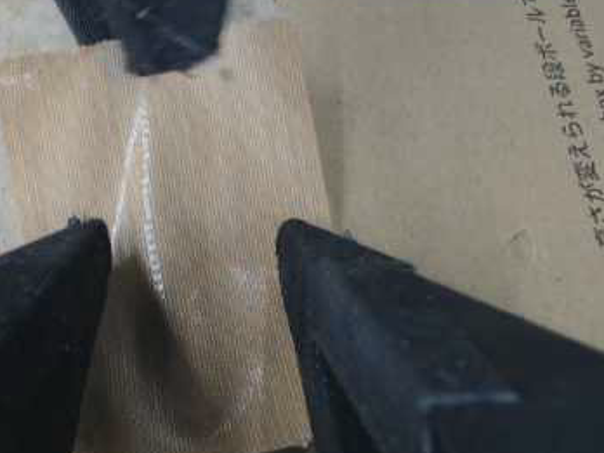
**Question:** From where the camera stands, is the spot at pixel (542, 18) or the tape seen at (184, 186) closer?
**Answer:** the tape seen at (184, 186)

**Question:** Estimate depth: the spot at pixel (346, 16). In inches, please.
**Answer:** 7.8 inches

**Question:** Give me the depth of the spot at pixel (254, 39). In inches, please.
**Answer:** 6.6 inches

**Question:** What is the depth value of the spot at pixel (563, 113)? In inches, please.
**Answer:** 7.5 inches

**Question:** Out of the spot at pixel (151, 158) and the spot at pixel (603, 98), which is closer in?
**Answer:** the spot at pixel (151, 158)

